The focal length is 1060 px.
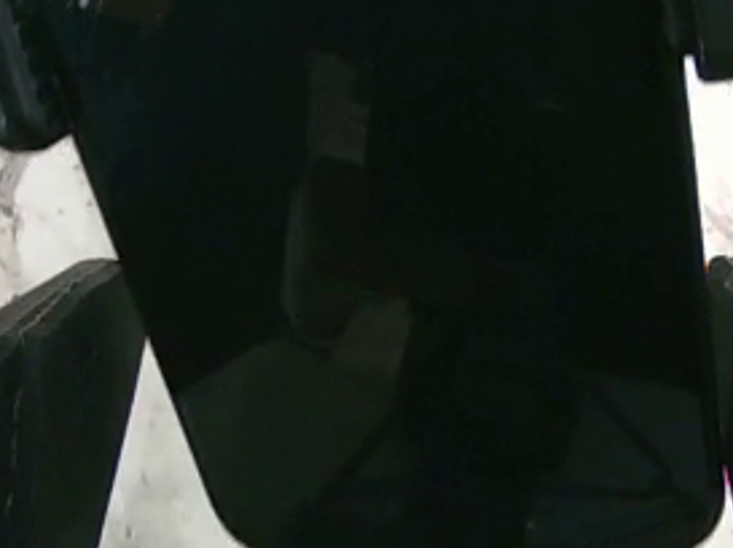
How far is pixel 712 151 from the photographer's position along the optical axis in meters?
0.350

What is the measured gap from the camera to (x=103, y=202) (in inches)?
4.99

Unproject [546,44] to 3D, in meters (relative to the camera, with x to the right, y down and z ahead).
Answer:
(0.019, -0.025, 0.110)

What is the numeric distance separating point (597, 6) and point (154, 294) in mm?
64

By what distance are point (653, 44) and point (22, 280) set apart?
0.268 m

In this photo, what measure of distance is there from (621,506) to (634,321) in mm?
29

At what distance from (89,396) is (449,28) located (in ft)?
0.212

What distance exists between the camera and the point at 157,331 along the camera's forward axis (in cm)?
13.6

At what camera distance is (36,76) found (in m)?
0.117

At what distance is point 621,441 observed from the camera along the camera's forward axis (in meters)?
0.134

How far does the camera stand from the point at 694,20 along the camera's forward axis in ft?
0.345

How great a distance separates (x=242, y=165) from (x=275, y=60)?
0.045ft

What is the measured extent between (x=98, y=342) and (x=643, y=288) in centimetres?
6.9

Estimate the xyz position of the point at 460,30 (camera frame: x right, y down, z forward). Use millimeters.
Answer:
(10, -26, 110)

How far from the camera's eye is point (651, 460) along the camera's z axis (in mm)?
136

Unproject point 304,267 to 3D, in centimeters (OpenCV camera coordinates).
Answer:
(-0.7, -0.1, 12.8)

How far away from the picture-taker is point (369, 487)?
0.145 m

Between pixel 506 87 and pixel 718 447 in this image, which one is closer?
pixel 506 87

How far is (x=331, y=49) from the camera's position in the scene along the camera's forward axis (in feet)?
0.369

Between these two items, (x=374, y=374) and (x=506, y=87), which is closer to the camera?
(x=506, y=87)
